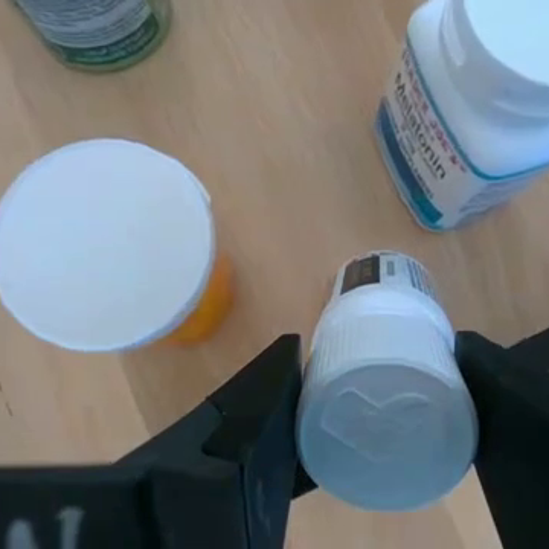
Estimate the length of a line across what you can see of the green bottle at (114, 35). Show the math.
Physical span ≈ 3.9 cm
Endpoints: (41, 35), (165, 35)
Span in pixels = 165 - 41 = 124 px
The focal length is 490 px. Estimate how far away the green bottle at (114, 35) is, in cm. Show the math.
Distance = focal length × physical span / span in pixels = 490 × 3.9 / 124 = 15.4 cm
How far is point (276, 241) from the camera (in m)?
0.164
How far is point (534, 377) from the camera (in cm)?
7.9
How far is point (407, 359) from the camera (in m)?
0.079
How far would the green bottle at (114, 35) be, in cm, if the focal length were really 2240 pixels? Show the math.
Distance = focal length × physical span / span in pixels = 2240 × 3.9 / 124 = 70.5 cm
